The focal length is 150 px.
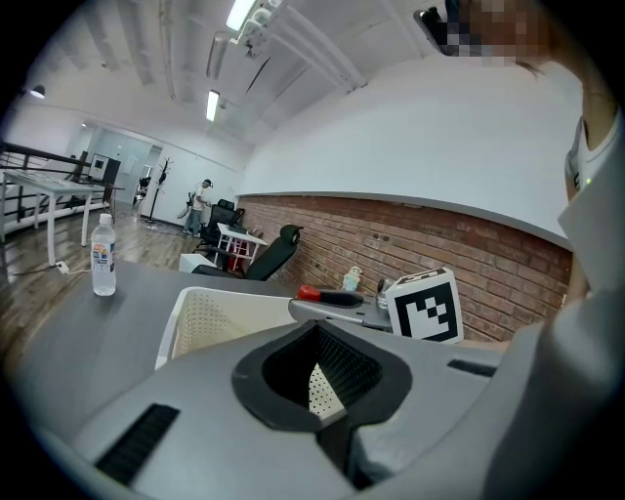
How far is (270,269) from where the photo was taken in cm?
106.5

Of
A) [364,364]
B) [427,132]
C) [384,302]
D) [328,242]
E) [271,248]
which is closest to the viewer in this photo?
[364,364]

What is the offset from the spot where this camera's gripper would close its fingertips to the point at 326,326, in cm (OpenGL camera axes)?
(0.1, -0.1, 1.5)

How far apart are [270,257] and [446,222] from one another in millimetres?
1249

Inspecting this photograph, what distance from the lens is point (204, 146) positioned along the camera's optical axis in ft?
10.348

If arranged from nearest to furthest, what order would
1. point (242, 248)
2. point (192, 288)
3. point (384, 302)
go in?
point (384, 302)
point (192, 288)
point (242, 248)

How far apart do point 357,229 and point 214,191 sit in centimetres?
451.0

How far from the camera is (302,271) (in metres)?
1.331

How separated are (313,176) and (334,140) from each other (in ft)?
1.337

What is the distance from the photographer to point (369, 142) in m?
0.910

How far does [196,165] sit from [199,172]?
0.217m

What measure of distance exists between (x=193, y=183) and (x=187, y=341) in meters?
4.860

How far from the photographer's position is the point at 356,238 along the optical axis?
3.298 feet

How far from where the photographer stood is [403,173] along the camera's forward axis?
70.2cm

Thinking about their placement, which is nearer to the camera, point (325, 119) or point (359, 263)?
point (359, 263)

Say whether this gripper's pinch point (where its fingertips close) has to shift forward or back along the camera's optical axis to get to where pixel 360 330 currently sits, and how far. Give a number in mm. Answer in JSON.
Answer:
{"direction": "back", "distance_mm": 23}

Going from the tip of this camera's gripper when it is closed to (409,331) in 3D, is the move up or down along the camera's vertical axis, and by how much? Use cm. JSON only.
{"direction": "down", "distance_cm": 1.9}

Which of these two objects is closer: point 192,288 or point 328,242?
point 192,288

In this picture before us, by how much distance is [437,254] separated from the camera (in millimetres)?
631

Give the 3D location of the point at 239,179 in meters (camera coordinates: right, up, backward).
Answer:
(-2.294, 2.142, -4.095)

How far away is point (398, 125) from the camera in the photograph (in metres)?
0.754

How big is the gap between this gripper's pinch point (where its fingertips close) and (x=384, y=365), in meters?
0.064

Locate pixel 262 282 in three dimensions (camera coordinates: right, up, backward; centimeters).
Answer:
(-25.1, -17.1, -69.2)

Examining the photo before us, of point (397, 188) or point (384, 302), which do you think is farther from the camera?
point (397, 188)

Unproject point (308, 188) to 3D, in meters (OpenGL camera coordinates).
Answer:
(-0.049, 0.547, -1.316)

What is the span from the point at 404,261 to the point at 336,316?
77.3cm

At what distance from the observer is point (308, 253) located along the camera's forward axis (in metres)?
1.332
